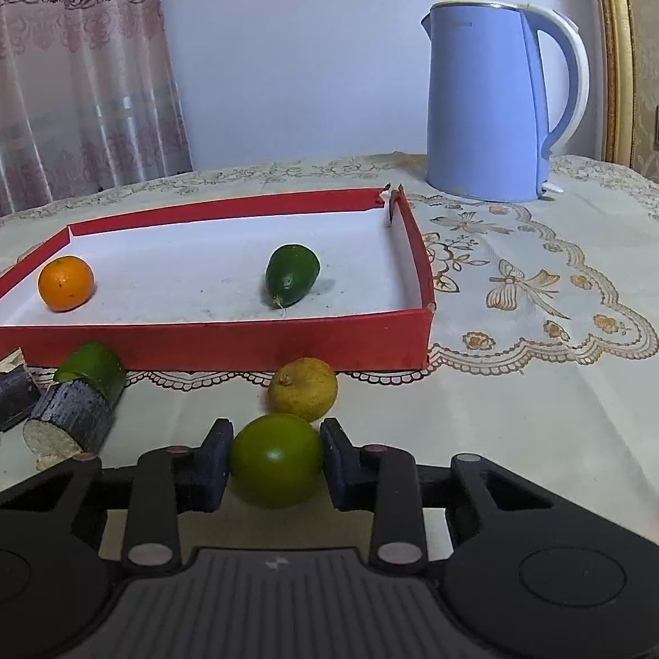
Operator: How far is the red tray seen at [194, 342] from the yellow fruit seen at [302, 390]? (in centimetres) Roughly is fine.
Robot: 6 centimetres
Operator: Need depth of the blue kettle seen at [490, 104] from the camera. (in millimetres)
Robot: 358 millimetres
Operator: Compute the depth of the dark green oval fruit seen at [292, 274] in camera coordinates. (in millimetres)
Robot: 251 millimetres
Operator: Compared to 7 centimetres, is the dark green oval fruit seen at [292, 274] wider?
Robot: no
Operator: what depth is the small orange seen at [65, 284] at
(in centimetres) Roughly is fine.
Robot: 28 centimetres
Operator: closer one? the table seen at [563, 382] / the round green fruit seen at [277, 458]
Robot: the round green fruit
